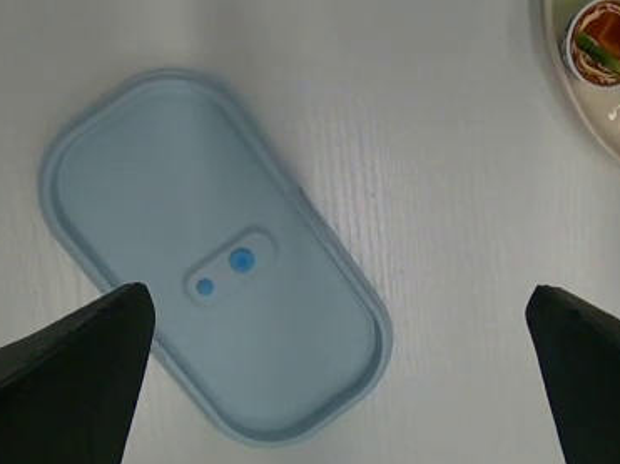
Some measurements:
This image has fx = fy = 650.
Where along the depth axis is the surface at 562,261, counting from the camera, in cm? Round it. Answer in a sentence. The camera is separated from the surface at 562,261 by 33cm.
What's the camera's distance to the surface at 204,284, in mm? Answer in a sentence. From the viewpoint of this photo, the surface at 204,284 is 308mm away.
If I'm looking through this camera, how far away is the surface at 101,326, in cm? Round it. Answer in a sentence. Along the camera's viewing axis, the surface at 101,326 is 12cm out.
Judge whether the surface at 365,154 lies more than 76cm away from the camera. No.
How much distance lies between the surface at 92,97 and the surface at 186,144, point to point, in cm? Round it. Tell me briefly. Straight-line distance, the surface at 92,97 to the surface at 186,144: 4cm.
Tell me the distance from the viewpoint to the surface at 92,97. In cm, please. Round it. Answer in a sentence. From the viewpoint of this photo, the surface at 92,97 is 29cm away.
